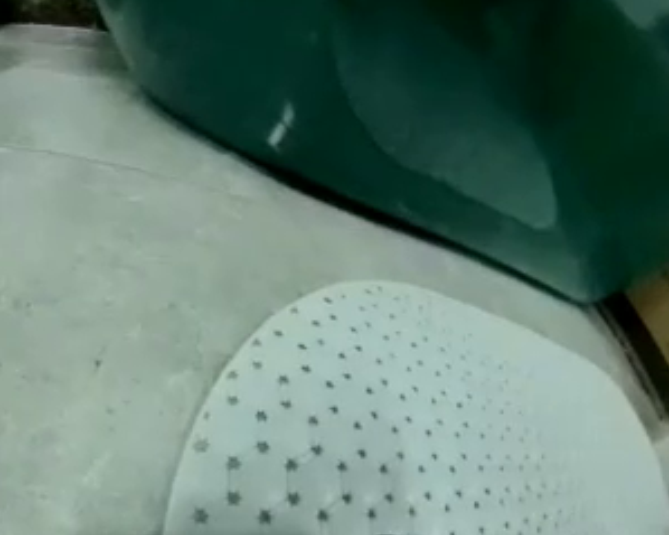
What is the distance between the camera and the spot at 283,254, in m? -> 0.213 m.
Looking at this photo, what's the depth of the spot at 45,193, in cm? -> 15.1 cm.
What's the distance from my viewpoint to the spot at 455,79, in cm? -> 23.4 cm.
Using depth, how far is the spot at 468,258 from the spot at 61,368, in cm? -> 39.7 cm.
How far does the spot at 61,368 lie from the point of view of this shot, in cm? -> 9.2 cm.
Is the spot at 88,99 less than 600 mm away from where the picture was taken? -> Yes.
